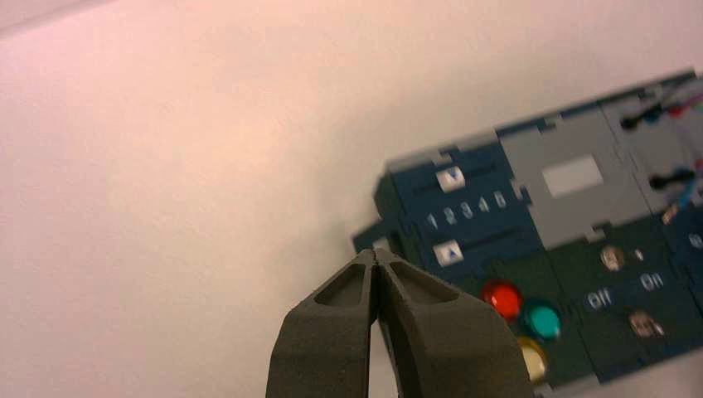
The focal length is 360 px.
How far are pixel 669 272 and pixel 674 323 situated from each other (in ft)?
0.129

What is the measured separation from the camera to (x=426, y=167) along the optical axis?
29.9cm

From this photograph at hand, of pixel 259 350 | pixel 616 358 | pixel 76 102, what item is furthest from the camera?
pixel 76 102

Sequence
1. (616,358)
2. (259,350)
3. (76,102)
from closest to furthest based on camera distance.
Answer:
(616,358) → (259,350) → (76,102)

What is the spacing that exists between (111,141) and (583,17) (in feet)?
1.878

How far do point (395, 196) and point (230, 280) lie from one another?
194 mm

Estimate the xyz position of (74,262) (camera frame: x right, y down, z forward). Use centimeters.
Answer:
(-28.8, 6.5, 37.1)

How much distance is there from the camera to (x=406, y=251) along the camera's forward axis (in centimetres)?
28.5

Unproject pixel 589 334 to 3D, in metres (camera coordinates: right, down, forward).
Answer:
(0.185, 0.104, 0.274)

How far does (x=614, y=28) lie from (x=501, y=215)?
32.5cm

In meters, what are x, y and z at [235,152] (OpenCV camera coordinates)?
(-0.127, -0.052, 0.394)

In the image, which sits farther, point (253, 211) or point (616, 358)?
point (253, 211)

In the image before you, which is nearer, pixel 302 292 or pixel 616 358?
pixel 616 358

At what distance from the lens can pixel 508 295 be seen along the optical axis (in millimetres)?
271

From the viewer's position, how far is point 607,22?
16.95 inches

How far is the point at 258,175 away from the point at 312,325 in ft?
1.075

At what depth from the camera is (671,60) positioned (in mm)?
420

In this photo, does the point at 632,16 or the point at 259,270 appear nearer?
the point at 259,270

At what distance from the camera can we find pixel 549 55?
0.421m

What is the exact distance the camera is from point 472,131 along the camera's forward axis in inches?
15.74

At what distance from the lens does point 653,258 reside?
0.287 metres

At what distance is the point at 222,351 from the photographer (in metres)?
0.352

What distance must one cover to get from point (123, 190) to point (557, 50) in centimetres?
52.1
